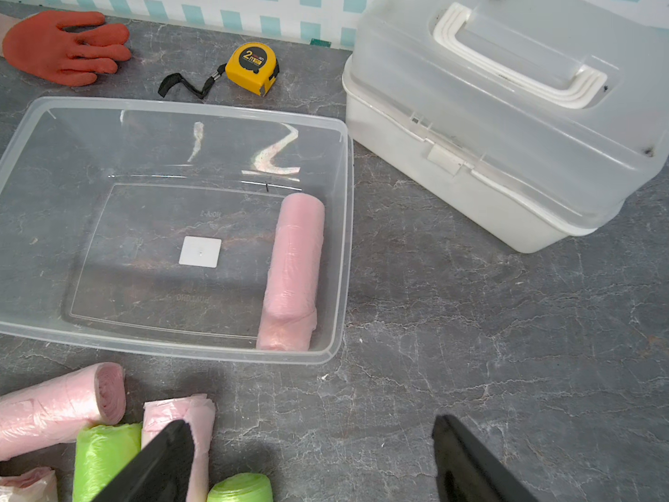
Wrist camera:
> Which is farther from the robot gripper's fingertips: the white sticker, or the yellow tape measure?
the yellow tape measure
> I'm trying to figure out which is closer to the gripper's fingertips, the pink roll or the handle. Which is it?
the pink roll
